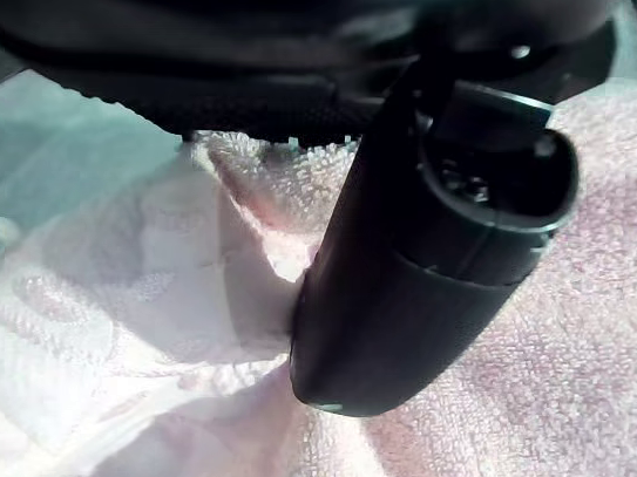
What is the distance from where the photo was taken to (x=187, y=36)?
0.046 metres

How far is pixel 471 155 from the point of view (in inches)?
2.10

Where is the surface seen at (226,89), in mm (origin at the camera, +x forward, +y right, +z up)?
(57, -15, 24)

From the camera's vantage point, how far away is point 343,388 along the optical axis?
0.074 m

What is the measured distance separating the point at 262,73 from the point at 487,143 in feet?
0.116

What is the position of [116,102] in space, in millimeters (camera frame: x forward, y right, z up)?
(64, -36, 25)

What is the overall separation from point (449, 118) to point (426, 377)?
0.048m

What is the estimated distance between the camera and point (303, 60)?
0.049 m

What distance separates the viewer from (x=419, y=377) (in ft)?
0.222

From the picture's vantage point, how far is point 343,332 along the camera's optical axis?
6.6 centimetres

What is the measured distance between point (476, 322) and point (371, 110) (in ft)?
0.138

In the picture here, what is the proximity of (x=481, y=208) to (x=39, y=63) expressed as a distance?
0.069 m

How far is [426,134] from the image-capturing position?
0.051 meters

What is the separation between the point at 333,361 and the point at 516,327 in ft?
0.185

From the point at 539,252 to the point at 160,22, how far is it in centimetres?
6.1

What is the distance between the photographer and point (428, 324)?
60mm

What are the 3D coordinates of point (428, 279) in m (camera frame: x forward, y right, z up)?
(0.055, 0.017, -0.006)

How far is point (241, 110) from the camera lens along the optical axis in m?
0.065
